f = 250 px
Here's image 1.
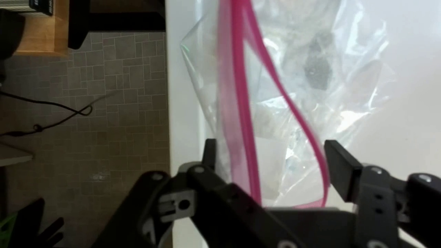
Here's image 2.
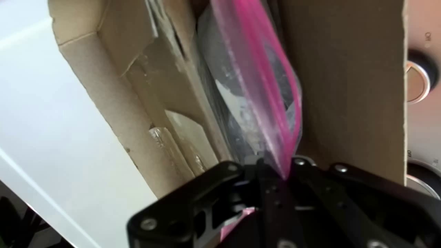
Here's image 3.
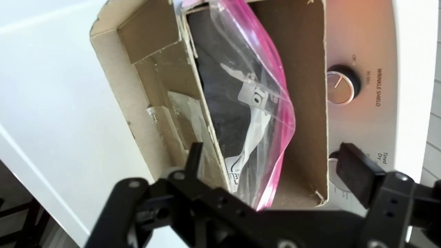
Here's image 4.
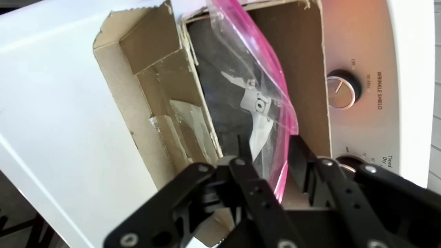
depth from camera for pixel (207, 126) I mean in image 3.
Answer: Its depth is about 8.5 inches.
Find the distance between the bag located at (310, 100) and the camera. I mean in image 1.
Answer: Around 9.5 inches.
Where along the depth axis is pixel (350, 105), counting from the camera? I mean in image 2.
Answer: Approximately 7.1 inches.
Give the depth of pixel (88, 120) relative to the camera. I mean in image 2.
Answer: It's roughly 14.2 inches from the lens.
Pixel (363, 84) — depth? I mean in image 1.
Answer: Approximately 9.3 inches.
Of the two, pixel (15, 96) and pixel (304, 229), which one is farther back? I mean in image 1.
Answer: Pixel (15, 96) lies farther out.
